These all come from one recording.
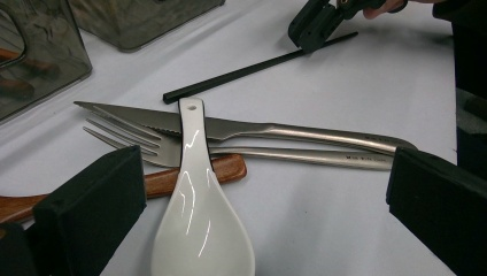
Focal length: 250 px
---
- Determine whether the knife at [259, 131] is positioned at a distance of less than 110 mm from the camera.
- No
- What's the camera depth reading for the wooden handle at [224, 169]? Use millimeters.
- Roughly 143 mm
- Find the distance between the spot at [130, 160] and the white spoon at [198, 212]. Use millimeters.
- Roughly 57 mm
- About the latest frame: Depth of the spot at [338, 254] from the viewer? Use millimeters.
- Roughly 128 mm
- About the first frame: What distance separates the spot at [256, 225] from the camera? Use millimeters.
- Roughly 131 mm
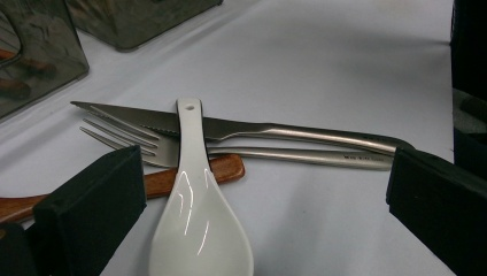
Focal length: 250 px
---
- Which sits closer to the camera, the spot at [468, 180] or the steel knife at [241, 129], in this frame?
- The spot at [468, 180]
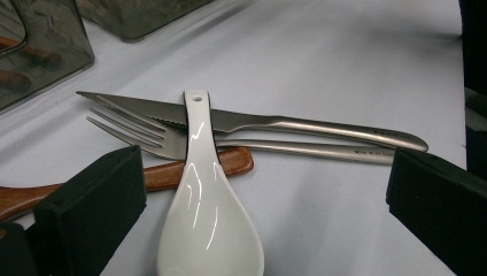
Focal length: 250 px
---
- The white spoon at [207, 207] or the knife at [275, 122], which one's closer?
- The white spoon
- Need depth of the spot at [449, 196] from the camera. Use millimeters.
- Roughly 64 mm
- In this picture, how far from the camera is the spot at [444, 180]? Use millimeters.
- Roughly 64 mm
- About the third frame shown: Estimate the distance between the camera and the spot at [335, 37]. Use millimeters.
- Roughly 262 mm
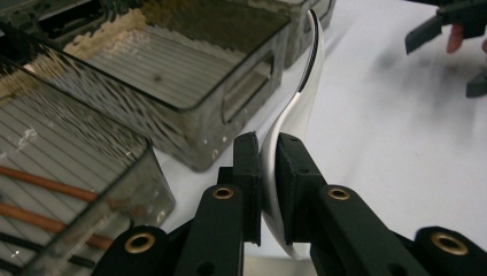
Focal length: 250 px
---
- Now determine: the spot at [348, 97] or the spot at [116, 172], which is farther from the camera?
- The spot at [348, 97]
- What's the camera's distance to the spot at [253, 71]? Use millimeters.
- Roughly 214 mm
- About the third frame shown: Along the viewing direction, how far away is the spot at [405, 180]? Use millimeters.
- Roughly 77 mm
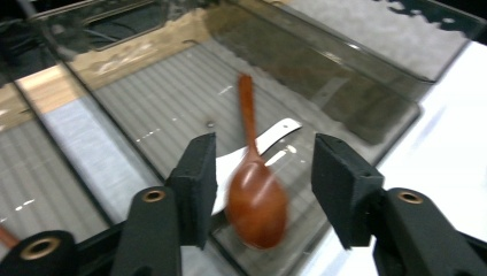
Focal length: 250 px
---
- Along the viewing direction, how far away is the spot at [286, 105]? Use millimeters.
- Roughly 257 mm
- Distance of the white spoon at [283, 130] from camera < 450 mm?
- Yes
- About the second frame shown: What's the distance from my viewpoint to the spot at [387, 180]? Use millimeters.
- Roughly 162 mm
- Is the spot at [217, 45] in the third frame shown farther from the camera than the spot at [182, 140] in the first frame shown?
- Yes
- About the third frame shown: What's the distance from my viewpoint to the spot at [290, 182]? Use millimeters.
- Roughly 145 mm
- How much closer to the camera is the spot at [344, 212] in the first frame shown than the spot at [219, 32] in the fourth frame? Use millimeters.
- 159 mm
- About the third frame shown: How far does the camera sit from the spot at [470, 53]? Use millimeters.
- Roughly 281 mm
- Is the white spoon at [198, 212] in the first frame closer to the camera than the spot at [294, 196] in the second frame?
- Yes
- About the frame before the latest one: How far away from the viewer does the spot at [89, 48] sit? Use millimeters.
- Roughly 330 mm
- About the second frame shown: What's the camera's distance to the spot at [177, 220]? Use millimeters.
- Roughly 115 mm
